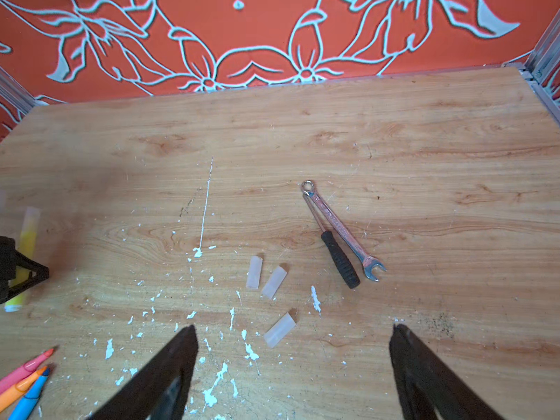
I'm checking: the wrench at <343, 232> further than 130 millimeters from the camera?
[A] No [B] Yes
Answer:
[B]
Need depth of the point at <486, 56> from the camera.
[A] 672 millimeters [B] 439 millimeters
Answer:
[B]
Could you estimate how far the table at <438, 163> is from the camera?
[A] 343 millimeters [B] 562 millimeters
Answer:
[A]
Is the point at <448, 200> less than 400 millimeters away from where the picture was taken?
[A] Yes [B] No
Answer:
[A]
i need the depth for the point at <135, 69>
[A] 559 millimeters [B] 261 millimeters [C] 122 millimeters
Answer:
[A]
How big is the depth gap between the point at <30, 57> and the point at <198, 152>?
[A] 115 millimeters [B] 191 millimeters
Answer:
[A]
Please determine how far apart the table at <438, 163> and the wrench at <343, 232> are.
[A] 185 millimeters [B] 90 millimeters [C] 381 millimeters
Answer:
[A]
